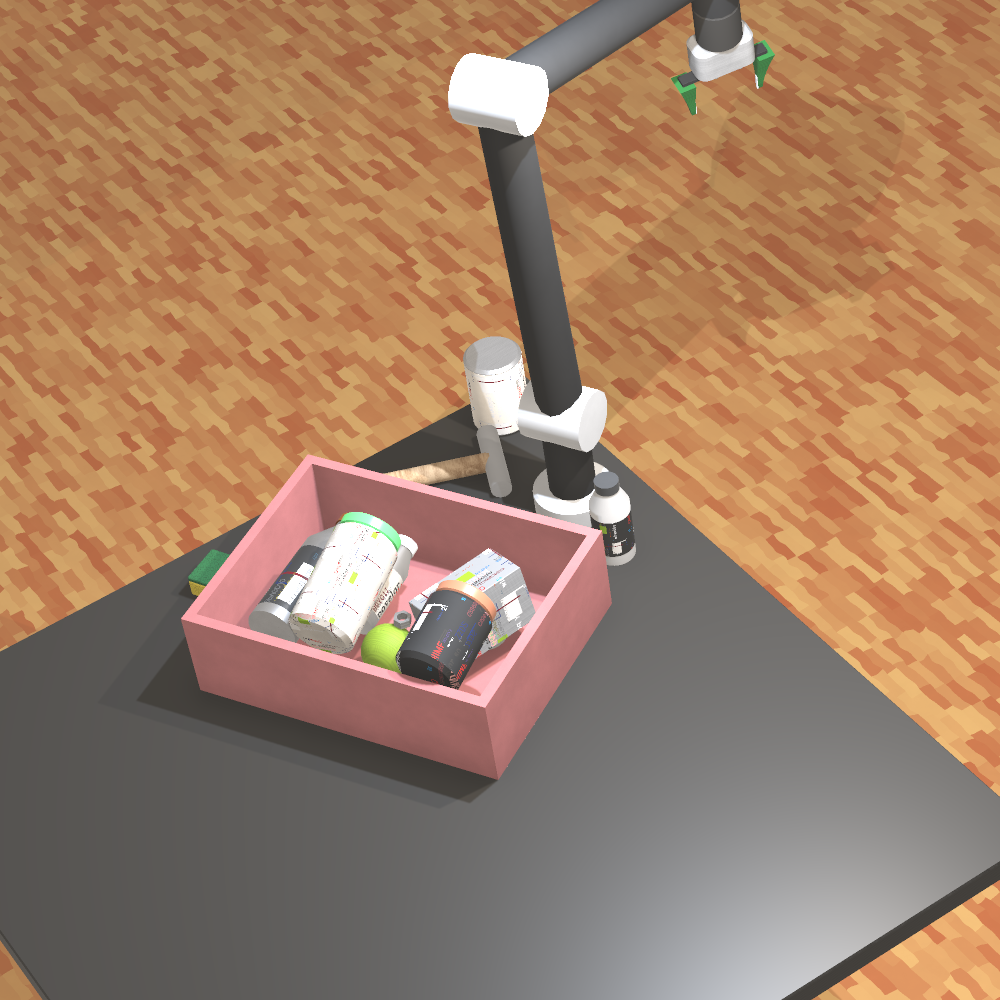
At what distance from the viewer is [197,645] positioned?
3506 millimetres

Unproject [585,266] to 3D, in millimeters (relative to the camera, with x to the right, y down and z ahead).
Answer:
(152, -416, 5357)

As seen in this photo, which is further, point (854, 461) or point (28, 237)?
point (28, 237)

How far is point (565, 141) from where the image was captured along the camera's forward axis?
564.0 cm

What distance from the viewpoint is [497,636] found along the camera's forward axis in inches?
138.12

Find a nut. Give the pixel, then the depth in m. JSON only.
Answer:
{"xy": [402, 616], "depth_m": 3.516}

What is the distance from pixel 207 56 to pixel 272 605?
8.926 feet

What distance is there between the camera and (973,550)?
471.5cm

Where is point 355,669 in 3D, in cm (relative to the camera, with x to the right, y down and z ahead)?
(-16.3, 19.1, 339.1)

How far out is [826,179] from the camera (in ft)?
17.902

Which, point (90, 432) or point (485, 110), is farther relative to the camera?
point (90, 432)

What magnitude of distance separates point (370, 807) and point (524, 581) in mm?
325

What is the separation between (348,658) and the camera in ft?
11.170

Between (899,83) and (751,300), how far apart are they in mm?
677

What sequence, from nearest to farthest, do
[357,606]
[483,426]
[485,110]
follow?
[485,110] < [357,606] < [483,426]

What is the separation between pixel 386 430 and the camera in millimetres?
5097

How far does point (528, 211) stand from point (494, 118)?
150 millimetres

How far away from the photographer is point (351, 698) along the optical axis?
343.2 centimetres
